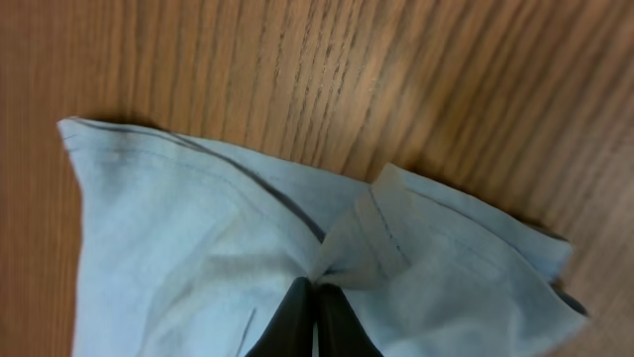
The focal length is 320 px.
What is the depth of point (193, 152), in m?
0.154
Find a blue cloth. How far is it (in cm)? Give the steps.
Pixel: (210, 214)
Edges: (83, 237), (549, 237)
Apparent size = 549 − 83 = 466 px
Physical size ≈ 22.7 cm
Distance from the camera = focal length × physical size / apparent size = 320 × 22.7 / 466 = 15.6 cm
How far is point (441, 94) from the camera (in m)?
0.122
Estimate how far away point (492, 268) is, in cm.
12.5
